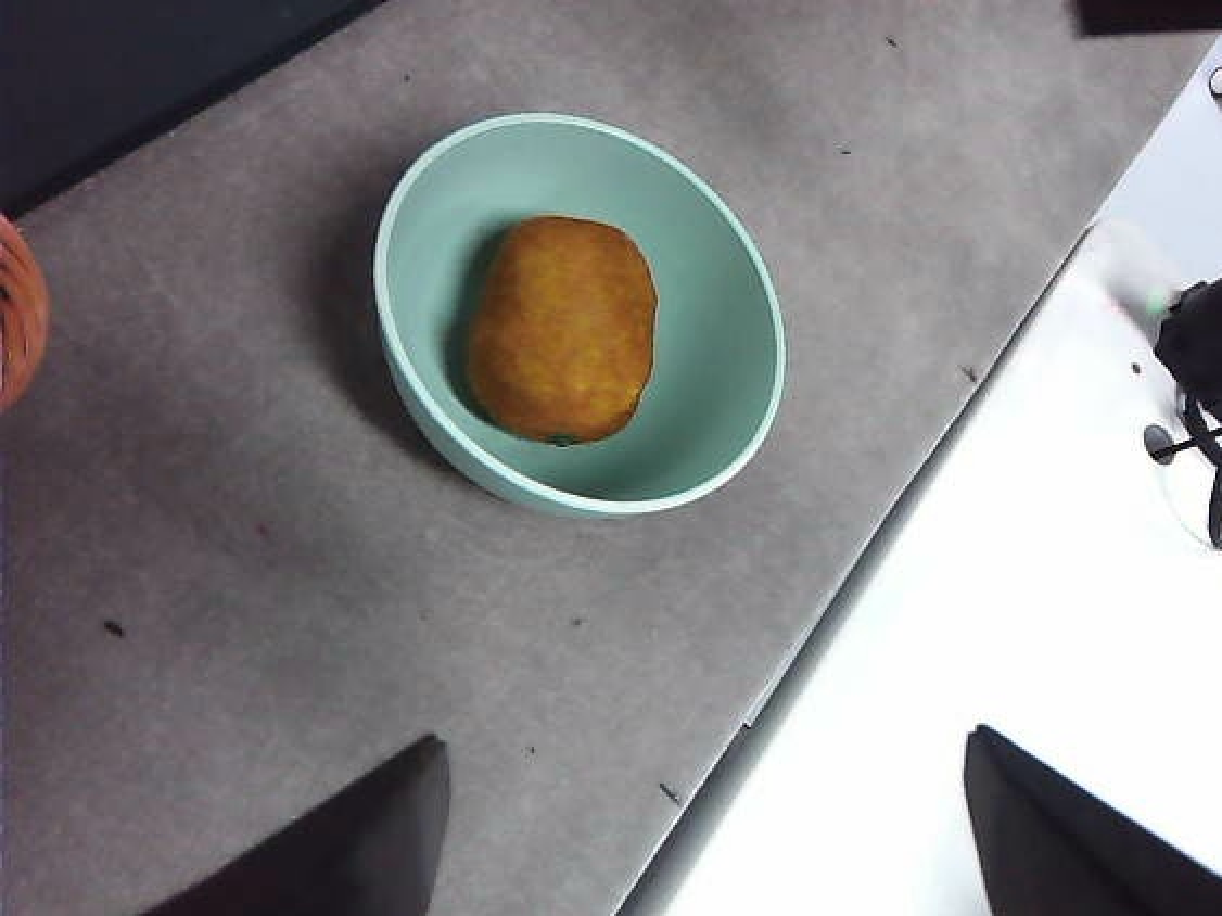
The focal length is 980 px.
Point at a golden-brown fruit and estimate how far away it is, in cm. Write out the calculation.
Location: (561, 335)
Opposite edges: (549, 441), (577, 219)
Span in the image = √((577 − 549)² + (441 − 219)²) = 224 px
Physical span ≈ 6.7 cm
Distance from the camera = focal length × physical span / span in the image = 980 × 6.7 / 224 = 29.3 cm
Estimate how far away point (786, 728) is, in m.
0.33
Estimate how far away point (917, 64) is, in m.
0.45
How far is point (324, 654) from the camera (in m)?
0.27
